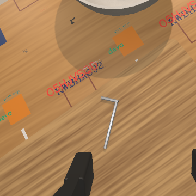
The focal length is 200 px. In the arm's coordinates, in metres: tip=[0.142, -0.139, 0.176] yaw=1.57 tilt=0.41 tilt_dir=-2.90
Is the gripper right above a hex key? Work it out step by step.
Hex key: pixel (111, 118)
Going straight down, the gripper lands at: (144, 149)
Error right in the picture ≈ -0.036 m
Error up in the picture ≈ 0.036 m
Picture right, in the arm's axes = (cos(yaw), sin(yaw)) = (cos(1.57), sin(1.57)) = (0.001, 1.000)
Picture up, in the arm's axes = (-sin(yaw), cos(yaw)) = (-1.000, 0.001)
Move = error right · picture right + error up · picture up = -0.036 · (0.001, 1.000) + 0.036 · (-1.000, 0.001) = (-0.036, -0.036) m
Target = tip + move = (0.142, -0.139) + (-0.036, -0.036) = (0.106, -0.175) m
Length of the move = √((-0.036)² + (-0.036)²) = 0.051 m
Lined up (within 0.02 m)? 0.051 ≥ 0.02, so no
